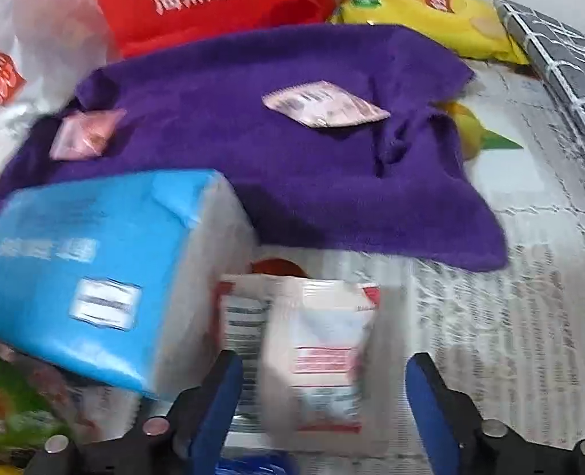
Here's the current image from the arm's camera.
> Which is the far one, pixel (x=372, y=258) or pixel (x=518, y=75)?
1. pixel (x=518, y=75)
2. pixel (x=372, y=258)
1. pixel (x=518, y=75)
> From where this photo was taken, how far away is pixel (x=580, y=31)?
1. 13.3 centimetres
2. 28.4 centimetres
2. 28.4 centimetres
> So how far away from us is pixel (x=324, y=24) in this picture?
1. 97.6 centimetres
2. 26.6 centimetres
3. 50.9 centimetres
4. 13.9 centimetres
2. 26.6 centimetres
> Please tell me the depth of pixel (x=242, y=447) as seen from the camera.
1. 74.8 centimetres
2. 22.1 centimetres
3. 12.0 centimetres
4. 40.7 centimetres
3. 12.0 centimetres
